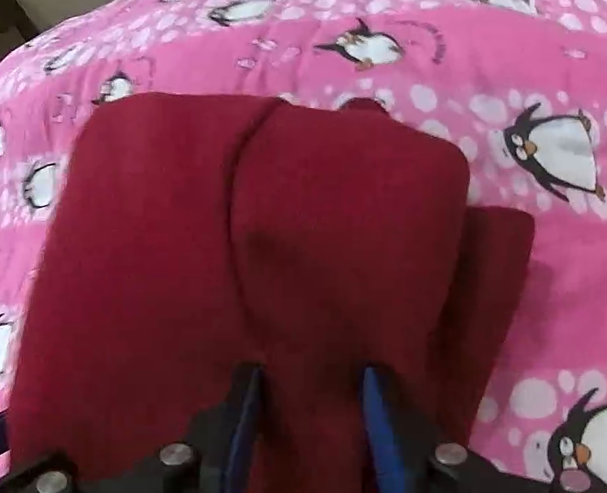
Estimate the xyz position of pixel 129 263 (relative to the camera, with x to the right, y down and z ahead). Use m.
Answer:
(-0.068, 0.006, 0.152)

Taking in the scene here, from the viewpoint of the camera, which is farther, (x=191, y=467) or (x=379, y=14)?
(x=379, y=14)

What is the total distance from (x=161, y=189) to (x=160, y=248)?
1.01 inches

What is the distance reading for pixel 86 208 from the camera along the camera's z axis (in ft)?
0.571

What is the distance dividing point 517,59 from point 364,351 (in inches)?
6.70

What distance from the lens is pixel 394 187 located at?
0.418ft

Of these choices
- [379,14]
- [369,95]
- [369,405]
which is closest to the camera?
[369,405]

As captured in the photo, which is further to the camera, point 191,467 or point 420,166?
point 420,166

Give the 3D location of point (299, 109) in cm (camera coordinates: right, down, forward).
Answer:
(-0.2, -5.3, 15.4)

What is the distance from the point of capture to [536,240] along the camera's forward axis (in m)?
0.158

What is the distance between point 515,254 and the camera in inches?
5.31

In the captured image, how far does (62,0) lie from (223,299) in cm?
173.8

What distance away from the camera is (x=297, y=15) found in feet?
0.830

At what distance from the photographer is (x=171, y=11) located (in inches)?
11.68

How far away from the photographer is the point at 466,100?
18.1cm

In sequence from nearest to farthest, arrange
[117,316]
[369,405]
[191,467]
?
1. [191,467]
2. [369,405]
3. [117,316]

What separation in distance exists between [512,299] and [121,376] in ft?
0.475

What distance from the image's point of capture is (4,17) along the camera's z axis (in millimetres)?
1190

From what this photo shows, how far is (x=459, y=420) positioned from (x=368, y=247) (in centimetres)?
6.5

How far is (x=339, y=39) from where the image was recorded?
0.723 ft

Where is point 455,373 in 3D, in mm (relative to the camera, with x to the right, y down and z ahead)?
(50, 41, 126)

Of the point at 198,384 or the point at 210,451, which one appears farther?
the point at 198,384

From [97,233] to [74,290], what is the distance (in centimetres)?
2.7
